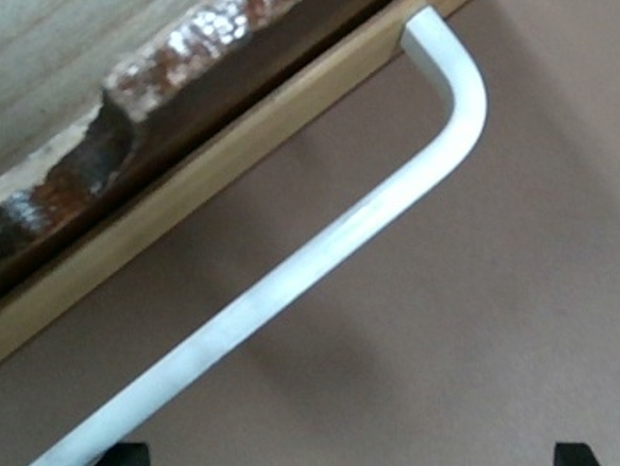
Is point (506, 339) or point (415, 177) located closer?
point (415, 177)

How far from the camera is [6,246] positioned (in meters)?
0.115

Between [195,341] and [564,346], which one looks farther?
[564,346]

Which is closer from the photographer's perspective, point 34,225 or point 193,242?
point 34,225

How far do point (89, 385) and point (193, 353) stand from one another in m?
0.171

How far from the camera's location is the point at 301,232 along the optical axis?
293 millimetres

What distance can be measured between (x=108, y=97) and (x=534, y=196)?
0.220 meters

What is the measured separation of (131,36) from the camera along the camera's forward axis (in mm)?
212

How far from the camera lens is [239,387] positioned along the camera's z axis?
0.940ft

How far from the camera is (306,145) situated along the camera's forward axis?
0.298 meters

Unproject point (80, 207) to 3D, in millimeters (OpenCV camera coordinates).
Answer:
(-37, -4, 117)

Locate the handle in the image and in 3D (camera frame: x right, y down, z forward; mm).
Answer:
(355, 232), at (9, 0, 137)

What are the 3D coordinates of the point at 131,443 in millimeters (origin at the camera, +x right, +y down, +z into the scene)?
(-37, 45, 151)

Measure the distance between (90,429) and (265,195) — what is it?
0.551 ft

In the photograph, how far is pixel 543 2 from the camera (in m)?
0.299

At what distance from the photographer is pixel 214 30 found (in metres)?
0.111

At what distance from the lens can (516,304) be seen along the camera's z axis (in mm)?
283

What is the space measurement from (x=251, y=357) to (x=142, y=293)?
53 mm
